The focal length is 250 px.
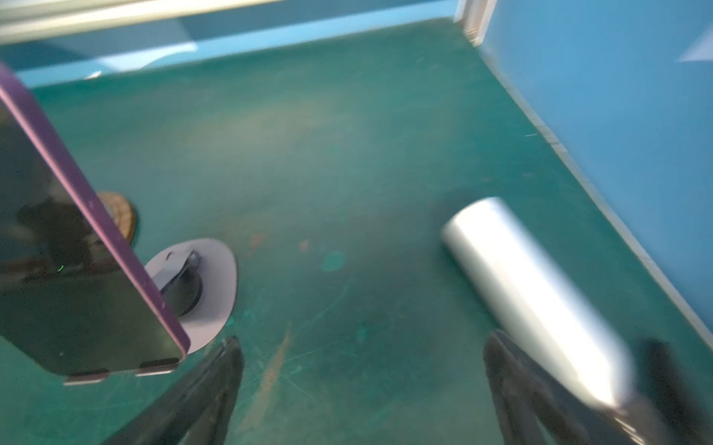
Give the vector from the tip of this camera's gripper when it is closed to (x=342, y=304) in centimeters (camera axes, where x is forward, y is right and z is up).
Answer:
(9.4, -1.0, -1.9)

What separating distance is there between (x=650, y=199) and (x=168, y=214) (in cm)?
43.5

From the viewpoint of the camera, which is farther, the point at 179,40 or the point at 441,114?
the point at 179,40

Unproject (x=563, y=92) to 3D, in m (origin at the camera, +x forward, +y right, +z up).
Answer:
(0.290, 0.238, 0.123)

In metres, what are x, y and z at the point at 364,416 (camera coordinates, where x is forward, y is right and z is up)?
(0.156, 0.004, -0.123)

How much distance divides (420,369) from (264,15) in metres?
0.420

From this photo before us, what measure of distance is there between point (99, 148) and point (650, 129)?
1.811ft

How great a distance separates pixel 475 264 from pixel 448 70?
245mm

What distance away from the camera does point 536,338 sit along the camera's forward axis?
5.82 inches

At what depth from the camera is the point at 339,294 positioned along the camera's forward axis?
191mm

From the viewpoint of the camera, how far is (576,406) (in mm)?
61

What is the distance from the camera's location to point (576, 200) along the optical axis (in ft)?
0.713

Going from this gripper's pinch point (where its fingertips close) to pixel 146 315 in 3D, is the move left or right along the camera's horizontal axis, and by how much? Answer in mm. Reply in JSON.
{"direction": "left", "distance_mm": 100}

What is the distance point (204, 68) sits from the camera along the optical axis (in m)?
0.341

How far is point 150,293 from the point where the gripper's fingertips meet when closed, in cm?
9.8

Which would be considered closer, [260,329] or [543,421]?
[543,421]

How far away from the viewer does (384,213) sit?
223 mm

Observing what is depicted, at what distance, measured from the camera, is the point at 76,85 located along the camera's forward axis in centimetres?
33.5

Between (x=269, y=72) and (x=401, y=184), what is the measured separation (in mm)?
234

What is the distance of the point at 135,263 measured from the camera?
0.108 metres

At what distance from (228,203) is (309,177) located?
79 millimetres

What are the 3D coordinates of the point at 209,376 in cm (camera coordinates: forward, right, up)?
(7.7, -4.6, -5.0)

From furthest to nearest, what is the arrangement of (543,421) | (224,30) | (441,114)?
(224,30), (441,114), (543,421)

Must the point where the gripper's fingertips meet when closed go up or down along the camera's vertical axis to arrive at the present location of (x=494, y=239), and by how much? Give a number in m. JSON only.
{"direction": "up", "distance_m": 0.029}

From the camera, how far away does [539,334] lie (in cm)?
14.7

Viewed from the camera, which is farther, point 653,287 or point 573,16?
point 573,16

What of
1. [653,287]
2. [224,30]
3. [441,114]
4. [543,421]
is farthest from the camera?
[224,30]
